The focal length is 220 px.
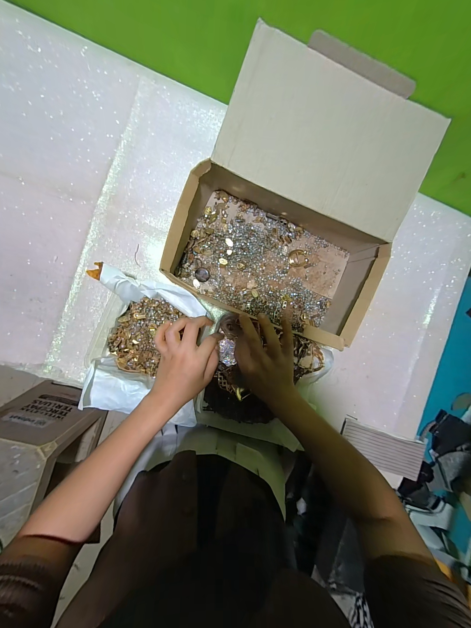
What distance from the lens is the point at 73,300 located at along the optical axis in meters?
0.413

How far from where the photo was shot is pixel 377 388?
0.483 metres

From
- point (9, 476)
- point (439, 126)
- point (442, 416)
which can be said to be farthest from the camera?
point (9, 476)

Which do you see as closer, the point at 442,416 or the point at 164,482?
the point at 164,482

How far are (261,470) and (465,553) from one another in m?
0.755

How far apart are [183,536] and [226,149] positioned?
46.8 centimetres

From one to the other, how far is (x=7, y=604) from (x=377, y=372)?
1.918ft

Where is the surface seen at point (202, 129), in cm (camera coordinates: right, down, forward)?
(-6.3, -35.4, 42.7)

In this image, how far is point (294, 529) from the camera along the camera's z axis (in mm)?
942

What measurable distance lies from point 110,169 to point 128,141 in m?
0.063

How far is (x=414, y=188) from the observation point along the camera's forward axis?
0.348 metres

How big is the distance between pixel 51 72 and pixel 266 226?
0.470 m

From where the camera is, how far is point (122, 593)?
6.40 inches

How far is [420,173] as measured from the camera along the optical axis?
34.3 centimetres

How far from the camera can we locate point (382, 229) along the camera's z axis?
0.360m

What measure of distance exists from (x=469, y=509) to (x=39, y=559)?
1.043 meters

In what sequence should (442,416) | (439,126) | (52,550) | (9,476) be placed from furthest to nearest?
(9,476)
(442,416)
(439,126)
(52,550)

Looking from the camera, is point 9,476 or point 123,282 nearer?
point 123,282

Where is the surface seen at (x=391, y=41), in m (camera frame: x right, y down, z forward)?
(0.337, -0.589, 0.482)

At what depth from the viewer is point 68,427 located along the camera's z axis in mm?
815

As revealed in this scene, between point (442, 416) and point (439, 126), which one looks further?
point (442, 416)

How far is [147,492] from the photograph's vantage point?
270 mm

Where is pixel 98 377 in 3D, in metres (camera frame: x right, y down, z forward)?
(-0.217, 0.100, 0.352)
